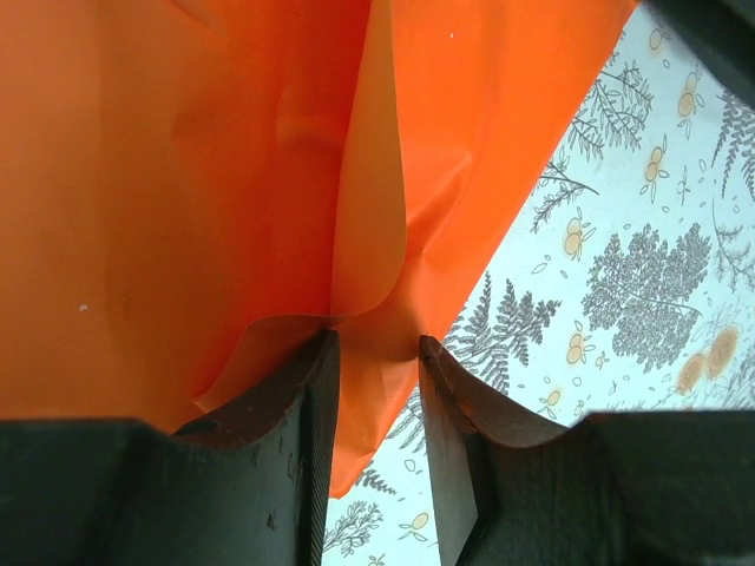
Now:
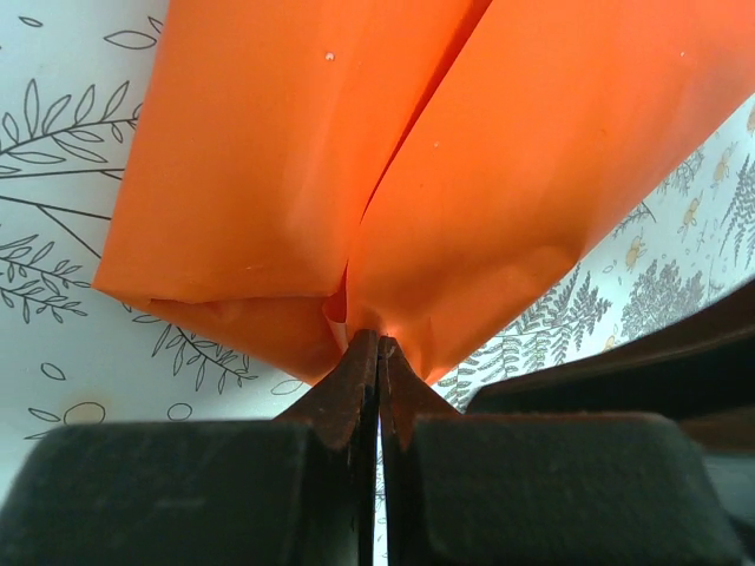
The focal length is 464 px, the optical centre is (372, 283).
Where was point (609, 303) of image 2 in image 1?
[556, 303]
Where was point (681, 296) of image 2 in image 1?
[673, 260]
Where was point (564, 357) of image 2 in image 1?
[507, 379]
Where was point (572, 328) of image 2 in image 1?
[507, 345]
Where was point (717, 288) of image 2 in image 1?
[732, 233]
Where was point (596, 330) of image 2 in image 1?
[547, 336]
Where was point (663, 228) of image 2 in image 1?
[614, 196]
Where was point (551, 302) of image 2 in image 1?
[460, 330]
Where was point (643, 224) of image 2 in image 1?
[578, 203]
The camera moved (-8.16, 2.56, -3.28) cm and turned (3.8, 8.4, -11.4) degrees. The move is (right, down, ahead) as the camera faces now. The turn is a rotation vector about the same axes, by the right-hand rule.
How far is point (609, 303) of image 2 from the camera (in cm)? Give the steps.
Same point in image 1: (556, 303)
Lens distortion: small
Corrected for the turn = (556, 303) rotated by (-3.8, -8.4, 11.4) degrees = (472, 360)
Parallax in x = 472 - 609 = -137 px
Pixels from centre = 472 - 372 = 100 px
Depth = (focal length × move right - pixels from centre × move ahead) / parallax = (464 × (-8.16) - 100 × (-3.28)) / (-137) = (-3786.24 - (-328)) / (-137) = -3458.24 / (-137) = 25.2 cm
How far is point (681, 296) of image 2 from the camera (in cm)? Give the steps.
Same point in image 1: (673, 260)
Lens distortion: small
Corrected for the turn = (673, 260) rotated by (-3.8, -8.4, 11.4) degrees = (581, 340)
Parallax in x = 581 - 681 = -100 px
Pixels from centre = 581 - 372 = 209 px
Depth = (focal length × move right - pixels from centre × move ahead) / parallax = (464 × (-8.16) - 209 × (-3.28)) / (-100) = (-3786.24 - (-685.52)) / (-100) = -3100.72 / (-100) = 31.0 cm
